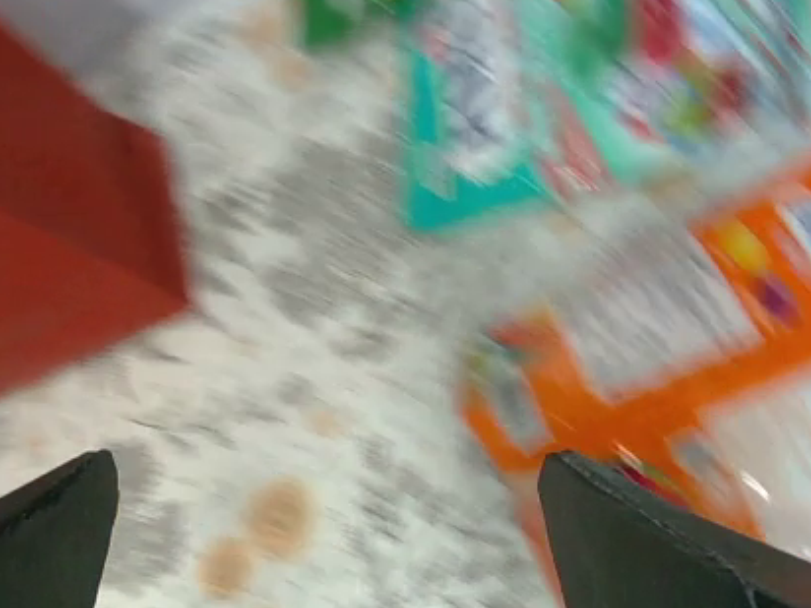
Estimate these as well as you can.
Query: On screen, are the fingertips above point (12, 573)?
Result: yes
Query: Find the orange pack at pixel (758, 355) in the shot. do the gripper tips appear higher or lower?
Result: lower
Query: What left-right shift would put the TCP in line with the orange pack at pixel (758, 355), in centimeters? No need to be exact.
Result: right by 15
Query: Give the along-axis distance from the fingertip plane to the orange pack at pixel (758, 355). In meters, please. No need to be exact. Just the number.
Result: 0.10
